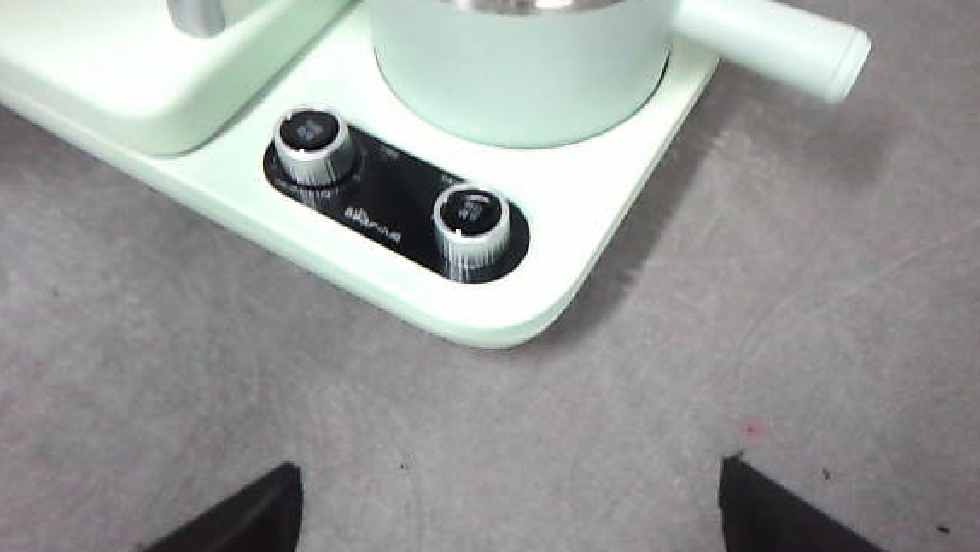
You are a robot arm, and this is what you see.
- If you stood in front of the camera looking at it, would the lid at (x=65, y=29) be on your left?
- no
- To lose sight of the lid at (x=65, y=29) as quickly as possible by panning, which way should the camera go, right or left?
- right
